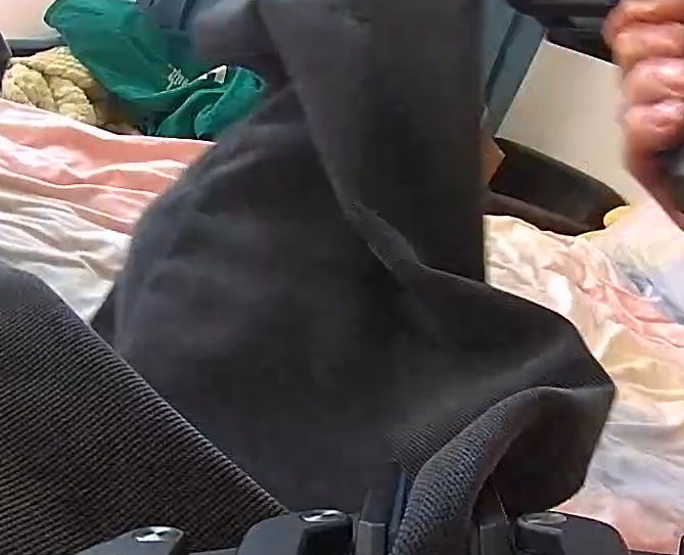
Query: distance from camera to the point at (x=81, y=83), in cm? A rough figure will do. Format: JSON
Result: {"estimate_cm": 157}
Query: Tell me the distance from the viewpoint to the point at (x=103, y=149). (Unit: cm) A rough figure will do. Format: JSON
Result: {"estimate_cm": 72}
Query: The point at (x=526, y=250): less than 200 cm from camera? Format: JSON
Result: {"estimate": true}
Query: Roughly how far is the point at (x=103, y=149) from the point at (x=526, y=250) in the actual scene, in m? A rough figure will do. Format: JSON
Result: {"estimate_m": 0.68}
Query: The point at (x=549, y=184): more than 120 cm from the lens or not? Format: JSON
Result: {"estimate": true}
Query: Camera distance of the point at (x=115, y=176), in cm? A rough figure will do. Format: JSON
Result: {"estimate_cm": 69}
